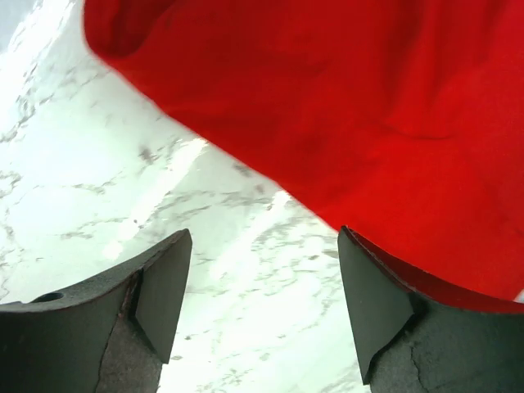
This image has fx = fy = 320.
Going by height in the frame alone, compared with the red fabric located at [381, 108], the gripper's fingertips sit lower.
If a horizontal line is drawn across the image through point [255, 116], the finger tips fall below it.
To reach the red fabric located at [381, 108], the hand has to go right.
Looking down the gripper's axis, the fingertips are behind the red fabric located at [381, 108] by 11 cm.
